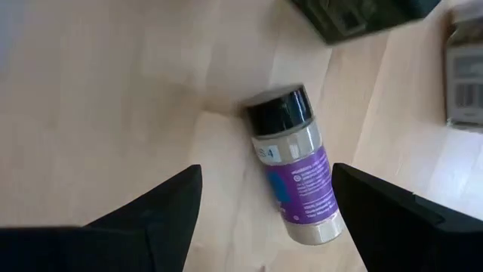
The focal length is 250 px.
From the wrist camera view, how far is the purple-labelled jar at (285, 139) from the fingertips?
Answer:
It's 51mm.
